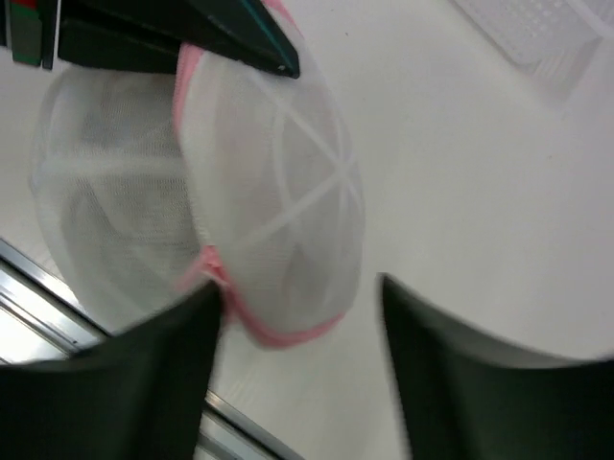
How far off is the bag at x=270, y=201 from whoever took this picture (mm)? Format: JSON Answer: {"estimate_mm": 151}
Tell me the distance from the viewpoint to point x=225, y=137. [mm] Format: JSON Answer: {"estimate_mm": 136}
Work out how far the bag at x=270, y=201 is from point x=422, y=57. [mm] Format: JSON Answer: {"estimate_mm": 341}
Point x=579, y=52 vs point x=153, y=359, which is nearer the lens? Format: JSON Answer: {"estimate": "point x=153, y=359"}
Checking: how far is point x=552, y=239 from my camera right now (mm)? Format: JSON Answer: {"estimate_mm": 403}
